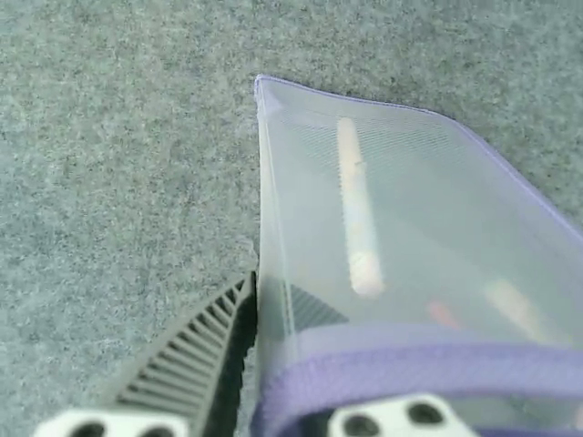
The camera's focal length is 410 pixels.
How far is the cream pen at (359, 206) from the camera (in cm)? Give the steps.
True span ≈ 1.7 cm
Edge pixels: (343, 209), (371, 205)
Span in pixels = √((371 − 343)² + (209 − 205)²) = 28 px
Distance from the camera = focal length × true span ÷ span in pixels = 410 × 1.7 ÷ 28 = 24.9 cm
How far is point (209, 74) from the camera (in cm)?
26.4
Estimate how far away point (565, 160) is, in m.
0.269
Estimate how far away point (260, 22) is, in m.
0.269
